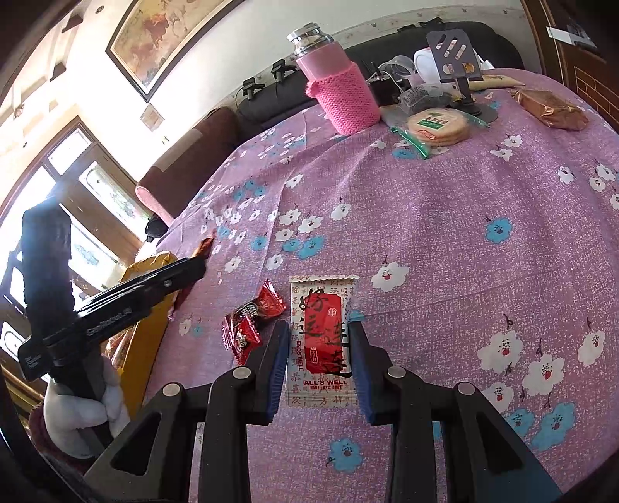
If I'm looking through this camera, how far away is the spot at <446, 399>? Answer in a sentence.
In camera coordinates, the spot at <446, 399> has a depth of 6.2 centimetres.
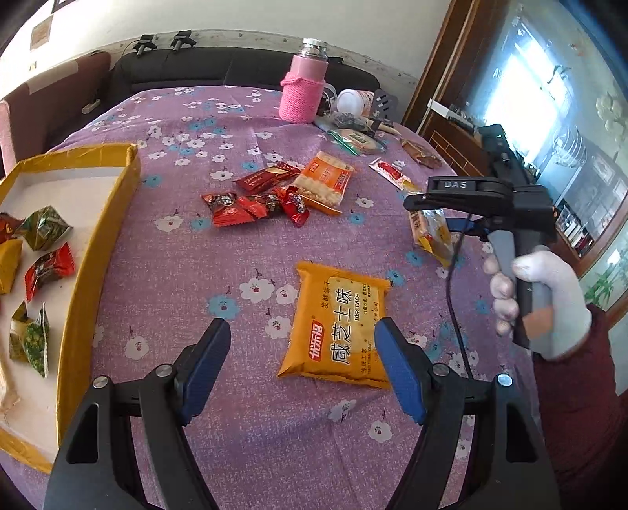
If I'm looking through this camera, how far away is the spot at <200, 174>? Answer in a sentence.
In camera coordinates, the spot at <200, 174> has a depth of 26.1 centimetres.
